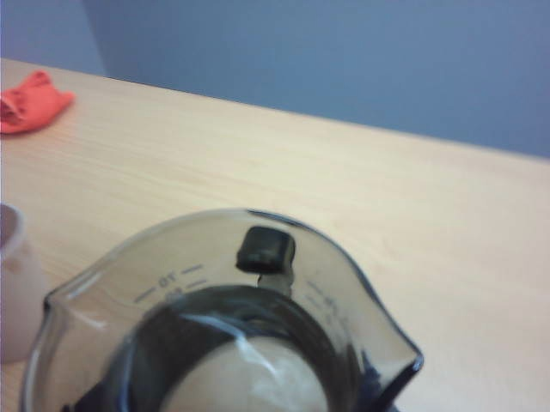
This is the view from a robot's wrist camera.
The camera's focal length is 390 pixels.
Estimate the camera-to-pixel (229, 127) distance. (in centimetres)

52.9 cm.

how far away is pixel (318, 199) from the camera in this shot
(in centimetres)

40.6 cm.

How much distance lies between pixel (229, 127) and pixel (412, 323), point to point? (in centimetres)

34.9 cm.

